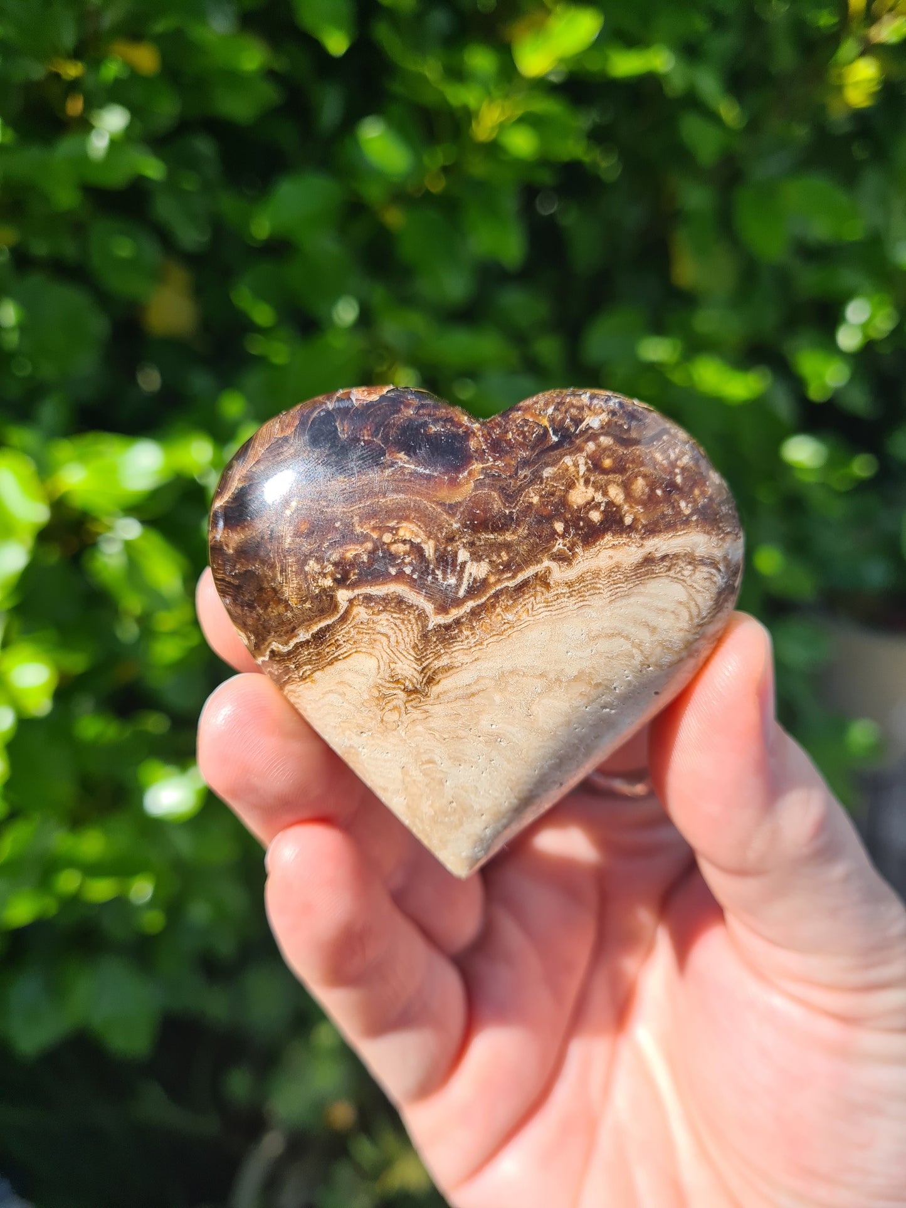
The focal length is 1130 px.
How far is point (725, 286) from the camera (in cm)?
22.4
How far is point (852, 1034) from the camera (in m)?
0.18
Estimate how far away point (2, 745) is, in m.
0.18
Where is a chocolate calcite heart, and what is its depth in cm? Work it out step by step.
Position in the image: (475, 590)
Opposite edges: (214, 578), (732, 600)
Span in pixels = √((732 - 214)² + (600 - 578)²) = 518 px
True span ≈ 7.4 cm
Distance from the camera = focal length × true span / span in pixels = 1130 × 7.4 / 518 = 16.1 cm
